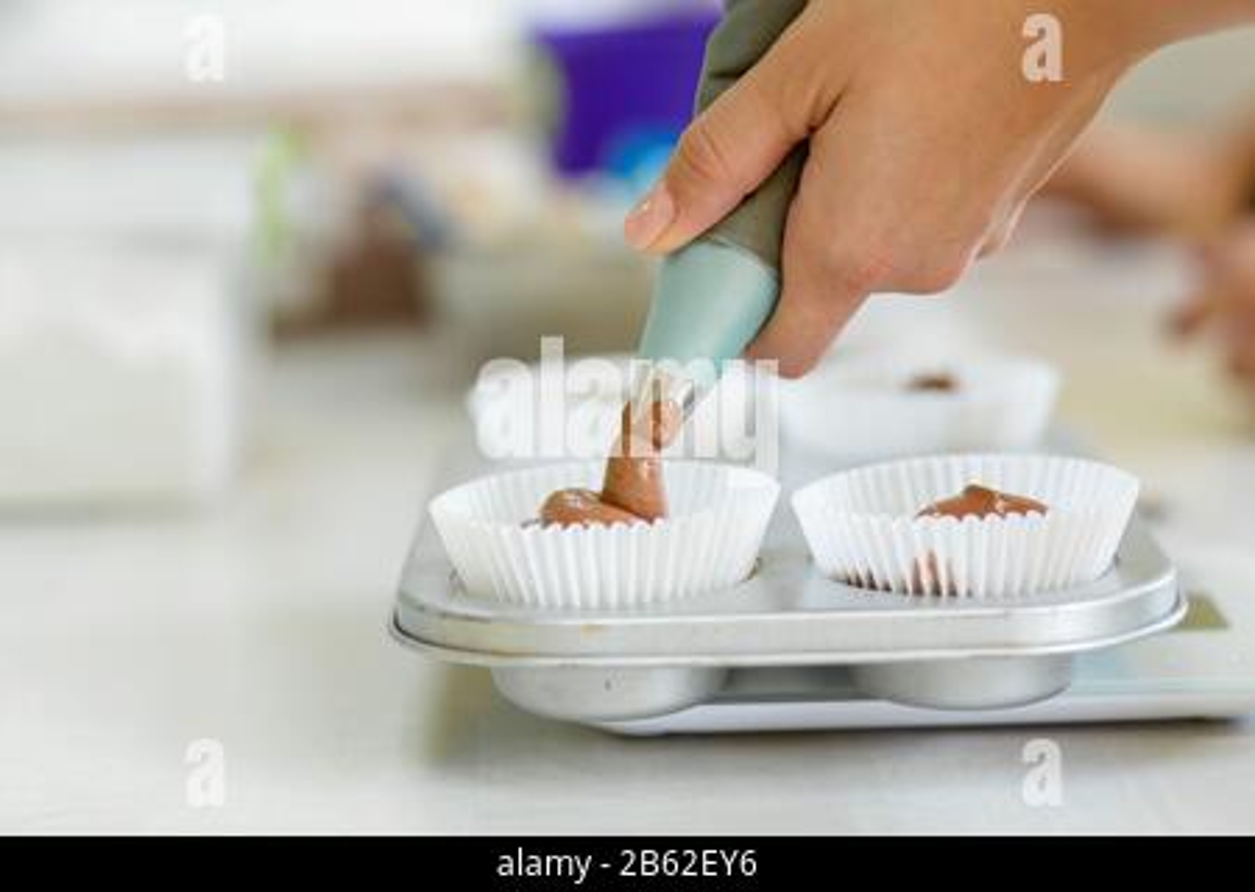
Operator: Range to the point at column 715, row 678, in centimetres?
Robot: 75.1 centimetres
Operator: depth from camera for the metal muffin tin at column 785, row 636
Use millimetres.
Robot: 726 millimetres
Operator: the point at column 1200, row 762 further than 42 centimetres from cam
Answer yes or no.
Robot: yes
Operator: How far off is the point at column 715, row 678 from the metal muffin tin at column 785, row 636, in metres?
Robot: 0.031 metres
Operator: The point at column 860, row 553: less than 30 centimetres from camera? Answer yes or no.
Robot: no
